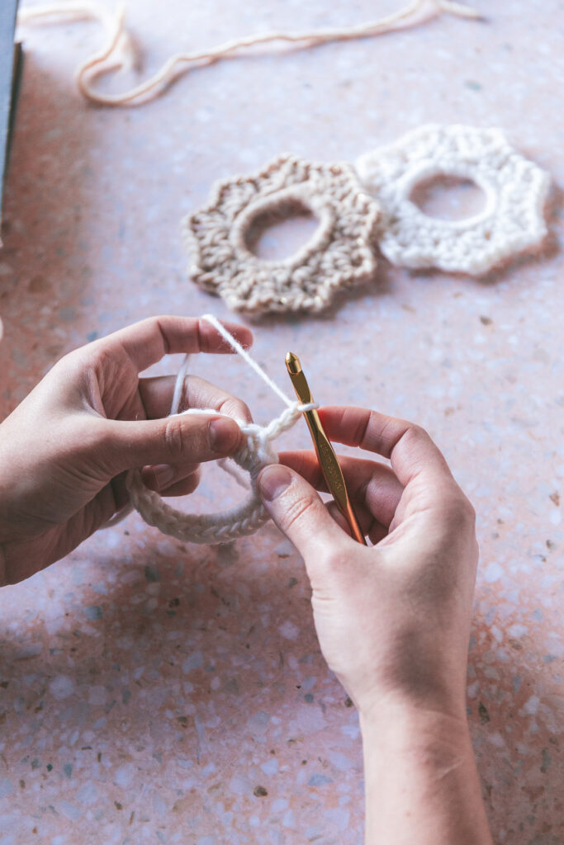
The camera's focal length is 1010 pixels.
point (x=449, y=536) camera depth ... 45.1cm
the gold crochet hook z distance from camera ... 50.1cm
d_depth(point (x=494, y=519), point (x=14, y=433)) ... 7.5cm
spatial distance point (x=449, y=536) to the gold crochet hook at (x=323, y=449) ... 8.3cm
